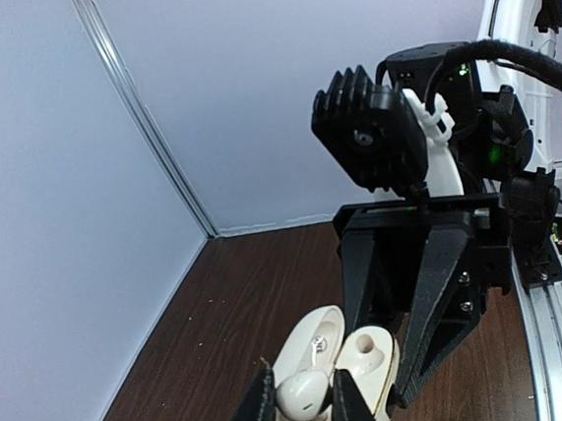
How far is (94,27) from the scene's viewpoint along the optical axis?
2.129ft

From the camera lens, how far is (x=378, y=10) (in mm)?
496

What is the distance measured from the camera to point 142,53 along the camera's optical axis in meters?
0.686

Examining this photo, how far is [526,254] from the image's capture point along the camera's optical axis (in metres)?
0.411

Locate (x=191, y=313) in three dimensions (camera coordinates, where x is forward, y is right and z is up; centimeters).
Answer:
(66.9, -19.2, -21.8)

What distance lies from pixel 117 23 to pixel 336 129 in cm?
79.8

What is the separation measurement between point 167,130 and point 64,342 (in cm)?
55.3

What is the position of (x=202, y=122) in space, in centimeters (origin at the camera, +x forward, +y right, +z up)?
(75.3, -18.7, 20.8)

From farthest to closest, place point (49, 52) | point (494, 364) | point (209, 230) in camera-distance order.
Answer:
point (209, 230)
point (49, 52)
point (494, 364)

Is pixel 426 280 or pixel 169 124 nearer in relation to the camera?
pixel 426 280

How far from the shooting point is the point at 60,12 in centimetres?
57.5

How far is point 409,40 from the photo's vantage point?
510mm

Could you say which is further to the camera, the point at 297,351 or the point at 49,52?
the point at 49,52

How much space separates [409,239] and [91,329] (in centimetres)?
64.8

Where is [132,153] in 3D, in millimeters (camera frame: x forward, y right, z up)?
(753, -365, 138)

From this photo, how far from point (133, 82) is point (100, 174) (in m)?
0.255

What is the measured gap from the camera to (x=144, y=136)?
0.794 m

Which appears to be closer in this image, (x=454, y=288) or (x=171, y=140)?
(x=454, y=288)

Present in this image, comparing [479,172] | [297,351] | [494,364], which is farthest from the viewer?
[494,364]

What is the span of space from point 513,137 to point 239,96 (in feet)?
1.891

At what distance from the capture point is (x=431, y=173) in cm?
15.4

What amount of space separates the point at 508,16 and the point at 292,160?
544 mm

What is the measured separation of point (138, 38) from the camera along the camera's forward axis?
2.182 feet
